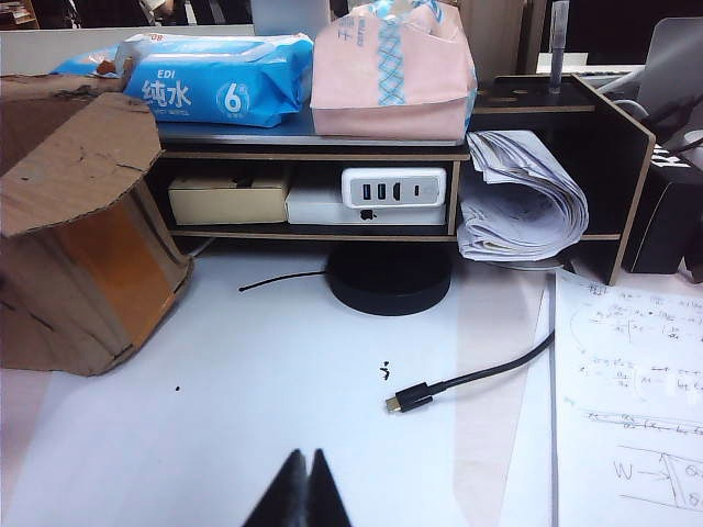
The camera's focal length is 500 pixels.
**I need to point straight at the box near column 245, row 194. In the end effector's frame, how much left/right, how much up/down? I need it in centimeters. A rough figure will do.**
9 centimetres to the left, then 8 centimetres down

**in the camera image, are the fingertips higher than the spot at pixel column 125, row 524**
yes

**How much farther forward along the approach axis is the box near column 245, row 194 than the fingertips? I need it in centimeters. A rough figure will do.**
30 centimetres

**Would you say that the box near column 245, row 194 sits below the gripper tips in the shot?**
no

